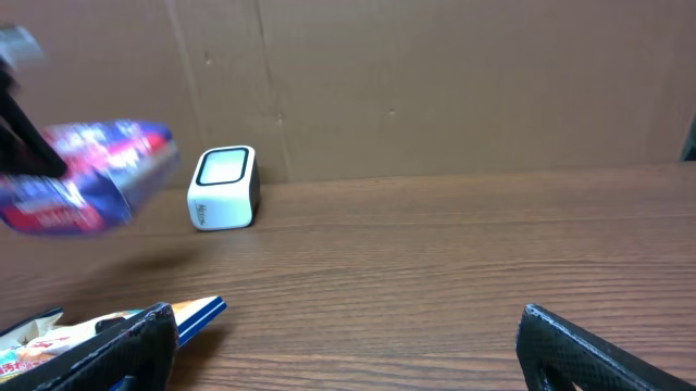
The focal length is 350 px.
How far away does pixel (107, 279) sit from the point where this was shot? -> around 43.1 centimetres
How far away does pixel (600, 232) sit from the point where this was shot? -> around 42.3 centimetres
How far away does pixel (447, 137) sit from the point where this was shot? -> around 59.9 centimetres
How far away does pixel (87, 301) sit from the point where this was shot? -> around 39.5 centimetres
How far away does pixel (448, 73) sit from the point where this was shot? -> around 55.4 centimetres
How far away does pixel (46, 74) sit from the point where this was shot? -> around 60.7 centimetres
